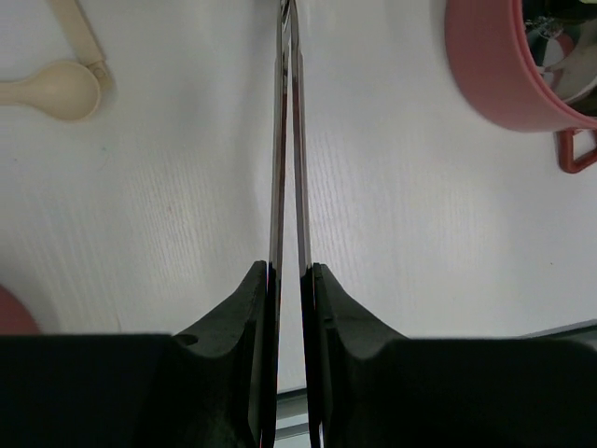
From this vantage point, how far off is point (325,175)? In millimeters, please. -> About 251 mm from the camera.
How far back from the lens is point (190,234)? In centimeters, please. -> Somewhere near 24.6 cm.
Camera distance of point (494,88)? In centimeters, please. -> About 21.8 cm.
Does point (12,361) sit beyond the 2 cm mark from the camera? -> yes
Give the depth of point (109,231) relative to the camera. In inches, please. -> It's 9.4 in away.
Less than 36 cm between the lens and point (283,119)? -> yes
